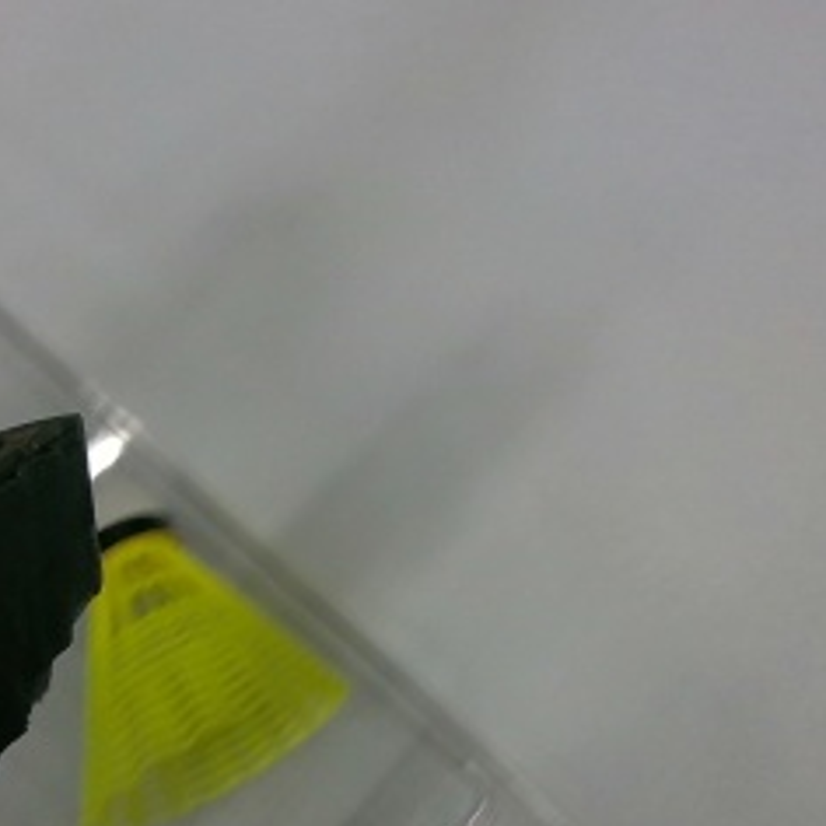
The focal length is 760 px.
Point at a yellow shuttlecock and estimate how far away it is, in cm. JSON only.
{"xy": [215, 691], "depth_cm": 20.1}
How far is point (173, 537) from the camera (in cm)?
21.5
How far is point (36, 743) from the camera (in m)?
0.198
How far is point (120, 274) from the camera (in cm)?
23.1
